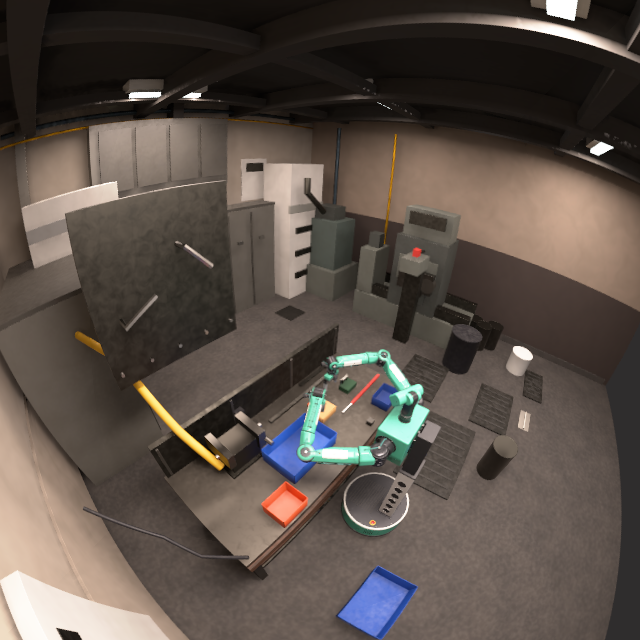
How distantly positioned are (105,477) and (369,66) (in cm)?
494.9

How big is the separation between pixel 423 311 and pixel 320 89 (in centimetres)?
364.2

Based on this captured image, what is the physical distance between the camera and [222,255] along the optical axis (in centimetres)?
166.7

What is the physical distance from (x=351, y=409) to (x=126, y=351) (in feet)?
5.661

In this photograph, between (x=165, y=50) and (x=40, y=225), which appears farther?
(x=40, y=225)

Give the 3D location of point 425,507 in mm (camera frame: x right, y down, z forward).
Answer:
(1010, 1795, 2278)

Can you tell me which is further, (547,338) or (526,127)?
(547,338)

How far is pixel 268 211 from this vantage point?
16.023 ft

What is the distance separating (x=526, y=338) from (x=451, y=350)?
2034mm

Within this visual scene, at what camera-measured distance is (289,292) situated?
5729 millimetres

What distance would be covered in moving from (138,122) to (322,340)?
3.682 meters

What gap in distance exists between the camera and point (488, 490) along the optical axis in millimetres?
2357

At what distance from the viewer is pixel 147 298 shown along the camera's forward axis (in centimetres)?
135.6

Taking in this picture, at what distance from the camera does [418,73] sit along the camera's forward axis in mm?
2078

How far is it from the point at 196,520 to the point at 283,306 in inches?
160.17

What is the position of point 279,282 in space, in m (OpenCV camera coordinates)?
(-0.811, -0.751, 5.790)

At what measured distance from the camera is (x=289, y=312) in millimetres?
5304

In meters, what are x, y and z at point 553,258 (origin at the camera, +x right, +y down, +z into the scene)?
(3.911, -1.030, 3.736)

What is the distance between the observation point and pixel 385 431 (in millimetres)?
1523

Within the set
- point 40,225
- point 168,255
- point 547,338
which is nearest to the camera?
point 168,255

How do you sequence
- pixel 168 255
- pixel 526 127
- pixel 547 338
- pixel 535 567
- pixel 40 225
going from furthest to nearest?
pixel 547 338, pixel 526 127, pixel 40 225, pixel 535 567, pixel 168 255

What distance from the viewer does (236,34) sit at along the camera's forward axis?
1.196 m

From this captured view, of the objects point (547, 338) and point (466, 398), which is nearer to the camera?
point (466, 398)
